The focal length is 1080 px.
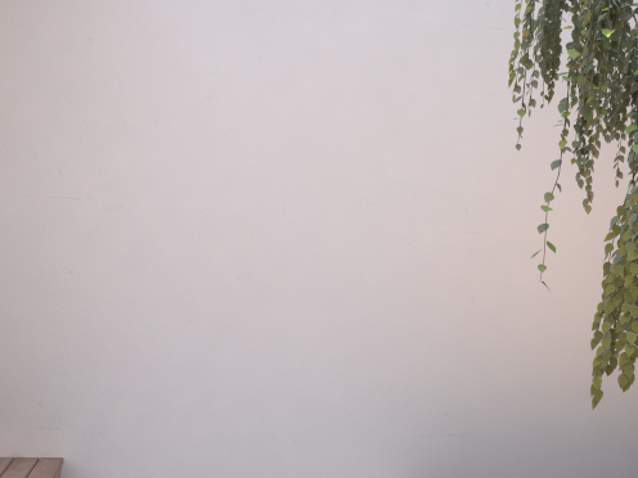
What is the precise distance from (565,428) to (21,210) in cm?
235

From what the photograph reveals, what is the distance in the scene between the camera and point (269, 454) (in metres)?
4.61

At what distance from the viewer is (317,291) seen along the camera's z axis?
4.61 metres

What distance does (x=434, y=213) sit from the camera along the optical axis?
4643mm

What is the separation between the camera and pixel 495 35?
464cm

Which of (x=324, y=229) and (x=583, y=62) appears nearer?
(x=583, y=62)

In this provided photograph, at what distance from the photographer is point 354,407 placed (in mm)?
4635

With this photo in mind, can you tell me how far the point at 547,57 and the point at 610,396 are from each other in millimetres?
2472

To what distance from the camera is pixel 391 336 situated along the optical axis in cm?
464

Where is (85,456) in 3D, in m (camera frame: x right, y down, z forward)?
(-0.84, 0.84, 4.55)

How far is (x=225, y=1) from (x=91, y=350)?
1.43 m

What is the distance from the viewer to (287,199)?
15.1 ft

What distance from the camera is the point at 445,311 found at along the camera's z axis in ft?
15.3

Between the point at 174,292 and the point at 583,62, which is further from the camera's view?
the point at 174,292

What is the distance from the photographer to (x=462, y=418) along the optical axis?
468 cm

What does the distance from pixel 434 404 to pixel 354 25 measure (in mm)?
1618

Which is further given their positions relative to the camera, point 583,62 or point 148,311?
point 148,311

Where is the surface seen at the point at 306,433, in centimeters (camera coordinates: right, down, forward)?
(-3, 80, 462)

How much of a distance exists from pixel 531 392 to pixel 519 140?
111 cm

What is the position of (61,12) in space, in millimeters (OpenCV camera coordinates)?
(-922, -836, 4503)

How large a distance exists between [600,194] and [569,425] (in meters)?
1.05
